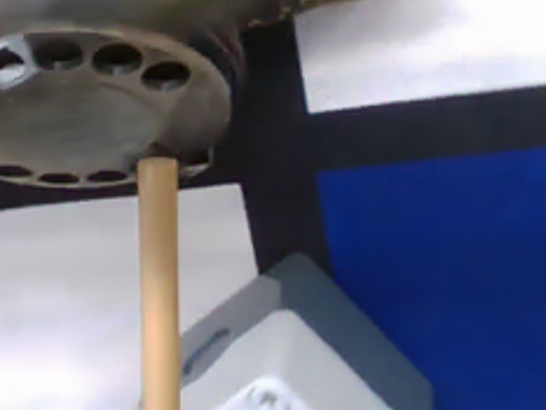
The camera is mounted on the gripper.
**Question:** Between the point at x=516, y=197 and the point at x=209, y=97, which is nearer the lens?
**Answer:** Going with the point at x=209, y=97.

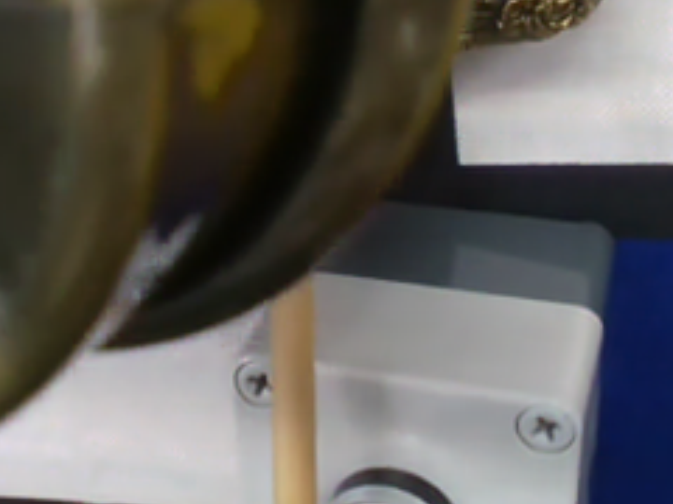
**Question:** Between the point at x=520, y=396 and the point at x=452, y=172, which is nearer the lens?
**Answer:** Going with the point at x=520, y=396.

